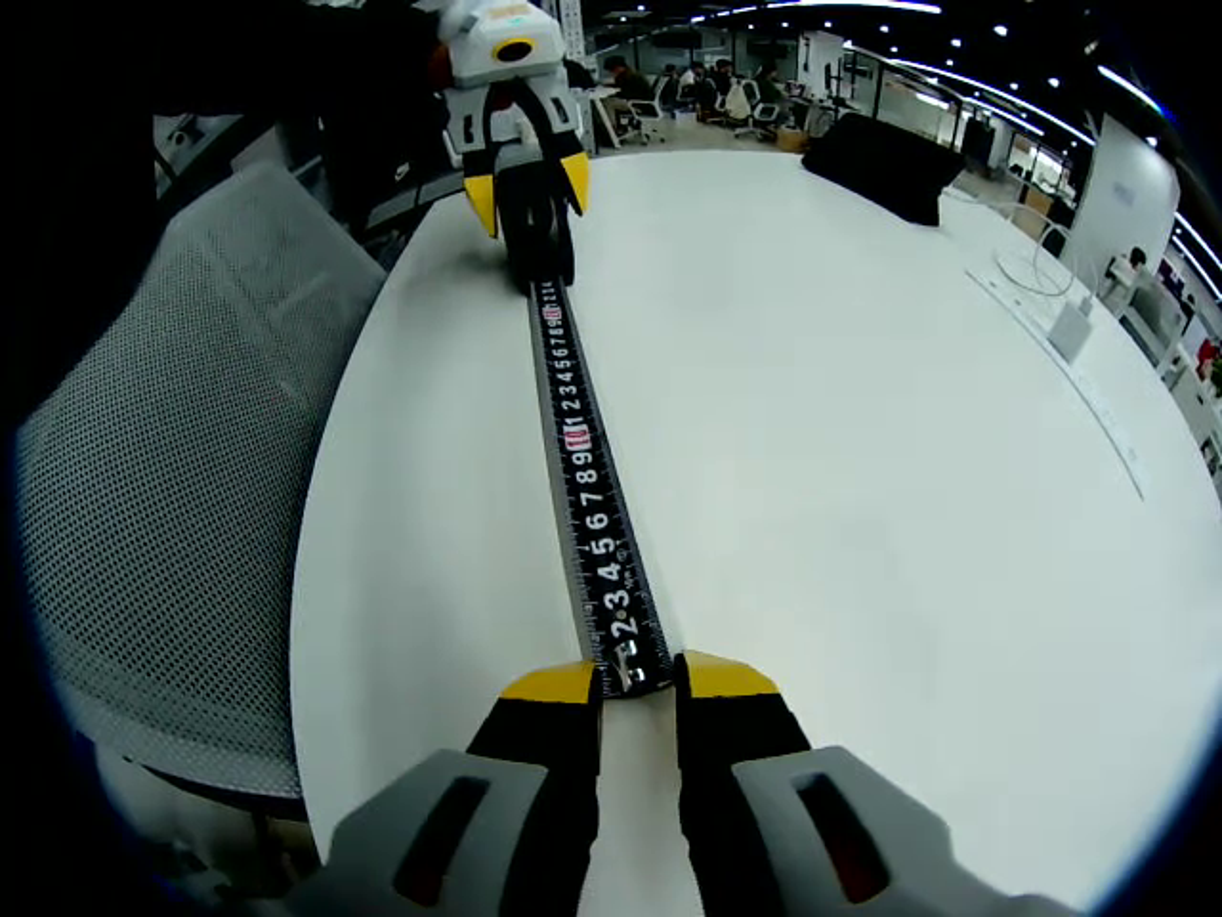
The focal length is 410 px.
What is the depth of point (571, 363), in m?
0.199
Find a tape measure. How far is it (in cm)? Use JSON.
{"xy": [621, 635], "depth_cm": 12.6}
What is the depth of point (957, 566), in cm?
12.9
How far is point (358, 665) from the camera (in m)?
0.127
